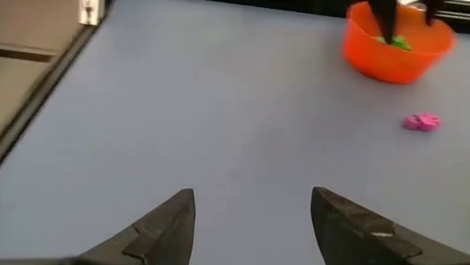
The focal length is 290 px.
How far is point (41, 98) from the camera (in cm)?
26.7
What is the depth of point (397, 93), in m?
0.318
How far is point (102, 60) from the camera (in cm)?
31.7
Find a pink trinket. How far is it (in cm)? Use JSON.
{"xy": [422, 122], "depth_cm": 27.4}
